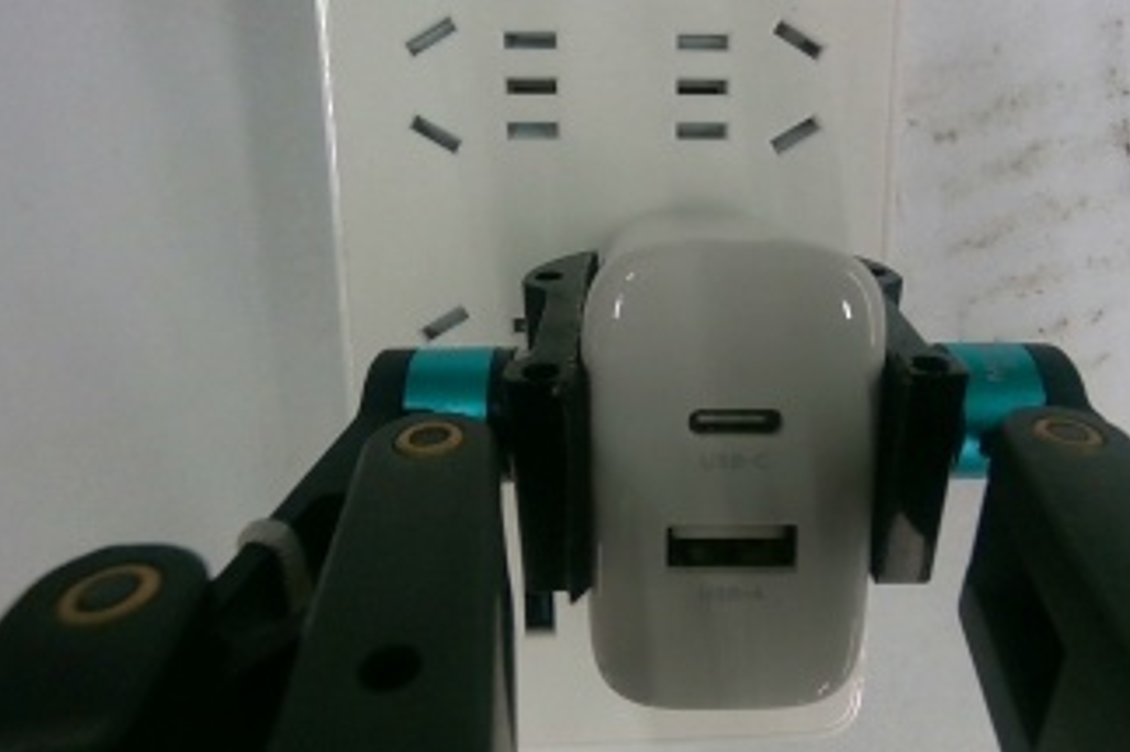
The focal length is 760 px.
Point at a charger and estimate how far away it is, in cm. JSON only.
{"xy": [729, 466], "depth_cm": 8.6}
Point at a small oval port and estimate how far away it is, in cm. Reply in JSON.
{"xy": [732, 417], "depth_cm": 8.4}
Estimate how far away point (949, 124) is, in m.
0.145
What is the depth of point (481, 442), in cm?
7.2
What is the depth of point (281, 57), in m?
0.136
